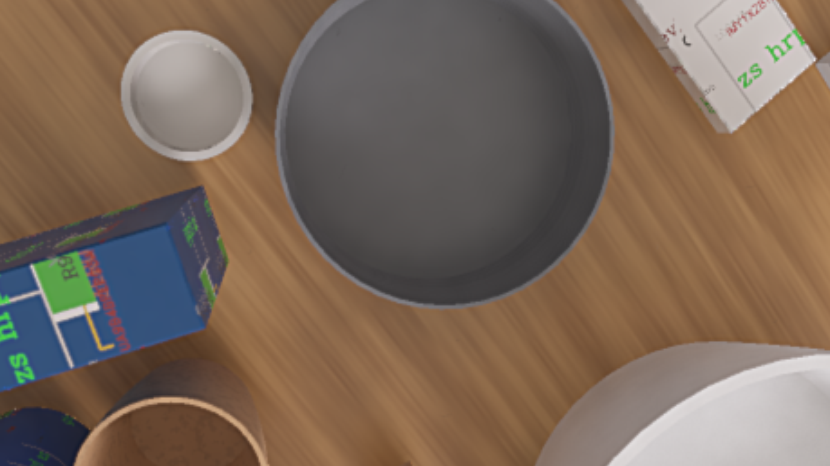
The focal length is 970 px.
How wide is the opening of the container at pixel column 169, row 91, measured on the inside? 4.0 cm
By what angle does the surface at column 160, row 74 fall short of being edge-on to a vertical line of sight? 90°
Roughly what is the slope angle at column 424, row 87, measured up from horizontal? 0°
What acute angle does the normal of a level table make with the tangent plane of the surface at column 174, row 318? 90°
